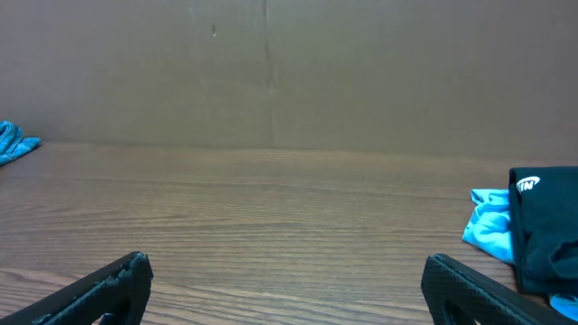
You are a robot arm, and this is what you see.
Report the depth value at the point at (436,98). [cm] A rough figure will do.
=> 56 centimetres
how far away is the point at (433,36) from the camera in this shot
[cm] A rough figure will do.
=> 51 centimetres
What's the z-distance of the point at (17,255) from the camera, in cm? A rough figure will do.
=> 37 centimetres
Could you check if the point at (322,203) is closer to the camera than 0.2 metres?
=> No
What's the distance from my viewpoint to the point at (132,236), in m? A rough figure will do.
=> 0.40 metres
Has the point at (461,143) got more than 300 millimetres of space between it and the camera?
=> Yes
